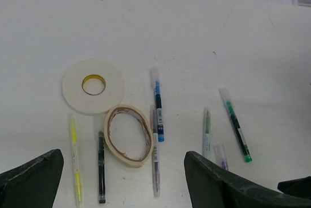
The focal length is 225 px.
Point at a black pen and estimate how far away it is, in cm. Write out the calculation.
Location: (101, 168)
Edge pixels: (101, 131), (102, 203)
Size in the image = √((102 - 101)² + (203 - 131)²) = 72 px
Physical size ≈ 11.2 cm
Depth = focal length × physical size / size in the image = 225 × 11.2 / 72 = 35.0 cm
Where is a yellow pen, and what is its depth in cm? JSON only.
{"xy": [74, 162], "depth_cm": 34.5}
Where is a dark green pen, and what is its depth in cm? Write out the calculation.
Location: (236, 125)
Edge pixels: (222, 88), (248, 162)
Size in the image = √((248 - 222)² + (162 - 88)²) = 78 px
Physical size ≈ 14.3 cm
Depth = focal length × physical size / size in the image = 225 × 14.3 / 78 = 41.2 cm
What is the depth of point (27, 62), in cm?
40.2
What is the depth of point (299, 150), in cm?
39.4
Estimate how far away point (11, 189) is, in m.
0.088
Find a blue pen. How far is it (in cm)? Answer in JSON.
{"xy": [158, 113], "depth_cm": 38.7}
